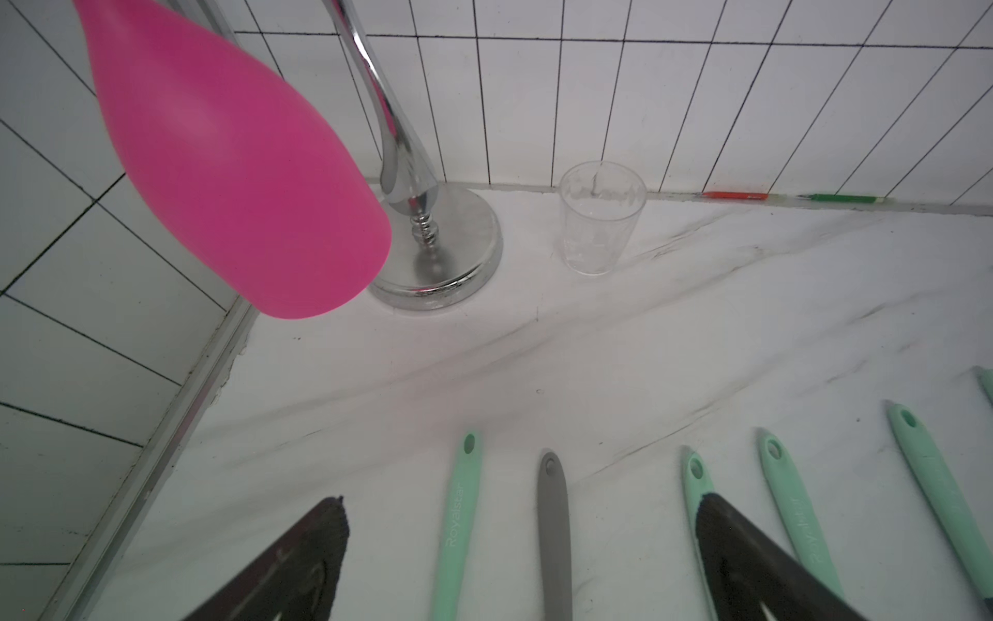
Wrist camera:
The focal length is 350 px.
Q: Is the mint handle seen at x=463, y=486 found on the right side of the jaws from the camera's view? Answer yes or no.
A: No.
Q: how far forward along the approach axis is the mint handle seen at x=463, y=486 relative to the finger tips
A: About 10.2 centimetres.
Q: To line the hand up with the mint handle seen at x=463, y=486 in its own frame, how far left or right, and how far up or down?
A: 3.5 centimetres left, 12.1 centimetres down.
